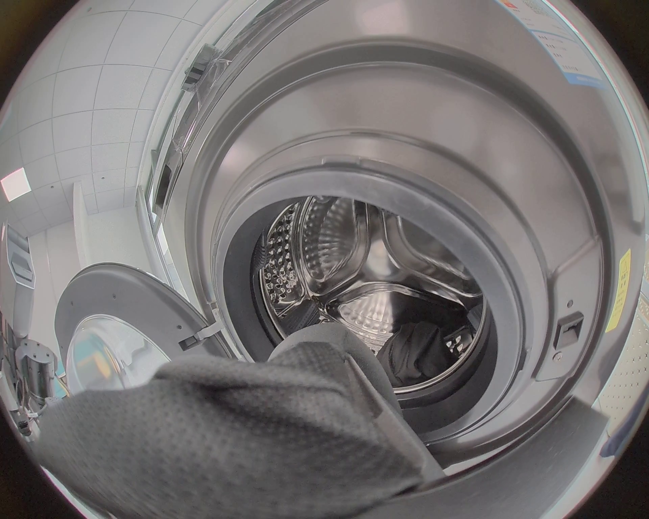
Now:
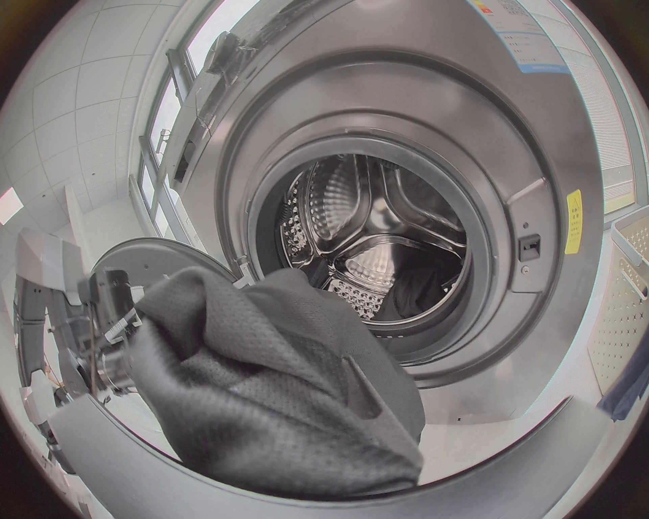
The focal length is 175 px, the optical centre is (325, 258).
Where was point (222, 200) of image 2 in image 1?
[194, 235]
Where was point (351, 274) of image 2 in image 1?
[344, 320]
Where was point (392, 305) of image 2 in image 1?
[387, 364]
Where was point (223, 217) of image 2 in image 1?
[195, 254]
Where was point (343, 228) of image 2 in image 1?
[338, 270]
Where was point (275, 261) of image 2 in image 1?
[250, 308]
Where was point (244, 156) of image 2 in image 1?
[213, 188]
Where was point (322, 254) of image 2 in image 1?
[314, 297]
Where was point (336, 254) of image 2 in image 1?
[329, 298]
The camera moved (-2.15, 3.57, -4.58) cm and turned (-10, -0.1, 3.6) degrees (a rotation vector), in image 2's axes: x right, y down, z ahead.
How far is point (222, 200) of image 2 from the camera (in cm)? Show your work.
Same point in image 1: (194, 235)
Lens distortion: too large to triangulate
Estimated depth ≈ 24.5 cm
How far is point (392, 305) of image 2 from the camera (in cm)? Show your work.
Same point in image 1: (387, 364)
Lens distortion: too large to triangulate
Estimated depth ≈ 37.0 cm
